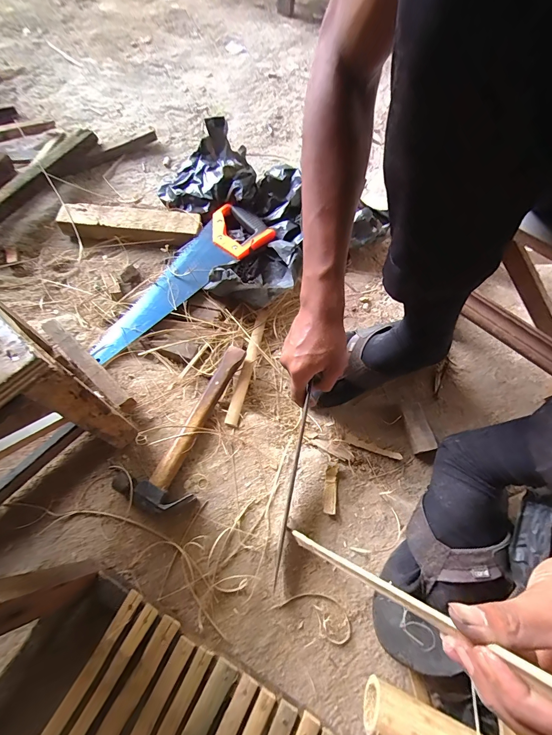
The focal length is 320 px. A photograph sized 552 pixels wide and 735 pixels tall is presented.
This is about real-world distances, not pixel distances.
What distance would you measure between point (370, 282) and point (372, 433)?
11.89 inches

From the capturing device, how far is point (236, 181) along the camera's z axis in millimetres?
607

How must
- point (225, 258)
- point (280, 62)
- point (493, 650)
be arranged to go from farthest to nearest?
point (280, 62)
point (225, 258)
point (493, 650)

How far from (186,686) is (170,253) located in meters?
0.587

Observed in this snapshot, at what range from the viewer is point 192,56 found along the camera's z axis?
1.005 m

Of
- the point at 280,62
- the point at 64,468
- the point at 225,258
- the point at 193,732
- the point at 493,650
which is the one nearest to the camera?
the point at 493,650

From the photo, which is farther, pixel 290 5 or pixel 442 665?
pixel 290 5

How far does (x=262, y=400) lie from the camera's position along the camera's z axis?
492 mm

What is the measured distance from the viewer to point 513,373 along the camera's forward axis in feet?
1.809

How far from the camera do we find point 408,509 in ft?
1.357

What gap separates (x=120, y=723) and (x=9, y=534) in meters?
0.222

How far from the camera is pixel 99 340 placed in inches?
19.19

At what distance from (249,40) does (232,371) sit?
1.278 metres

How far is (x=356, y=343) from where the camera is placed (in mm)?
496

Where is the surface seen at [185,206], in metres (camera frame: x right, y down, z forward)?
(-0.180, -0.322, 0.634)

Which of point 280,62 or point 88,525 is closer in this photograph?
point 88,525

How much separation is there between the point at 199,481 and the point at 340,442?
8.10 inches

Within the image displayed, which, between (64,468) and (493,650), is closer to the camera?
(493,650)

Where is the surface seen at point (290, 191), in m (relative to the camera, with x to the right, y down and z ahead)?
(0.027, -0.340, 0.612)

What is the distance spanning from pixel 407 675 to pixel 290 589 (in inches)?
5.60

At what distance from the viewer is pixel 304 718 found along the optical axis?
0.944ft

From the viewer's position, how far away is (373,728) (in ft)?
0.937

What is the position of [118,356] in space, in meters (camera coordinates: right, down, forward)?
(-0.238, -0.017, 0.478)
